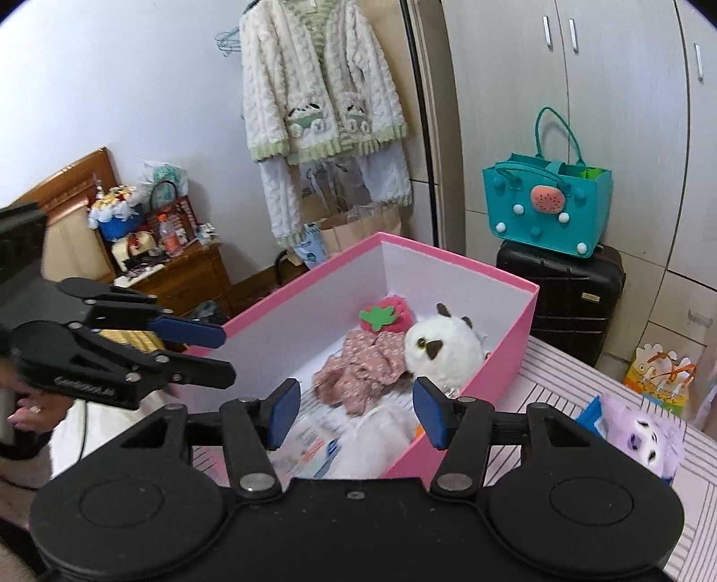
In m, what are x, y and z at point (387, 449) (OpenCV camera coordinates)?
(0.025, 0.105, 0.239)

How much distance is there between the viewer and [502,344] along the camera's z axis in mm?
230

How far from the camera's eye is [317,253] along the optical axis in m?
1.450

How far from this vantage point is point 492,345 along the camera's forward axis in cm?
34.5

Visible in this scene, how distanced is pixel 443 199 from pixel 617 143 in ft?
2.446

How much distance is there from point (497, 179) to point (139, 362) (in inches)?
32.16

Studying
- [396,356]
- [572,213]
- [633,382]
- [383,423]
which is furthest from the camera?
[633,382]

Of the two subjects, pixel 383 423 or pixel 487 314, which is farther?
pixel 487 314

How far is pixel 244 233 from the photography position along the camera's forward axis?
1.629 meters

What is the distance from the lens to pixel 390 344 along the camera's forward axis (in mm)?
334

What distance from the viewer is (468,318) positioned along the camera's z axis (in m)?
0.331

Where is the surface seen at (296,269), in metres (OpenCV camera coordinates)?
(-0.321, -0.233, 1.834)

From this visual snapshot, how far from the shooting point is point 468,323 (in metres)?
0.328

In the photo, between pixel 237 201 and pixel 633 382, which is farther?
pixel 237 201

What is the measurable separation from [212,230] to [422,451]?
4.436 feet

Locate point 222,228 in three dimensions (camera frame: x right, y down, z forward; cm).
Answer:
(-65.7, -41.6, 154.5)

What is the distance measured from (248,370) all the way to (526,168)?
615 mm

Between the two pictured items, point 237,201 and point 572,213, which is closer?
point 572,213

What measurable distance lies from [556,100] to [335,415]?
3.010 feet

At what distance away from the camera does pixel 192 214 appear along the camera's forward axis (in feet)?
4.367

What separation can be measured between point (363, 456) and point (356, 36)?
1221mm

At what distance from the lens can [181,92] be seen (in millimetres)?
1110

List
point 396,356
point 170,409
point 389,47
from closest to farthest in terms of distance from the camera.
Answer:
point 170,409
point 396,356
point 389,47
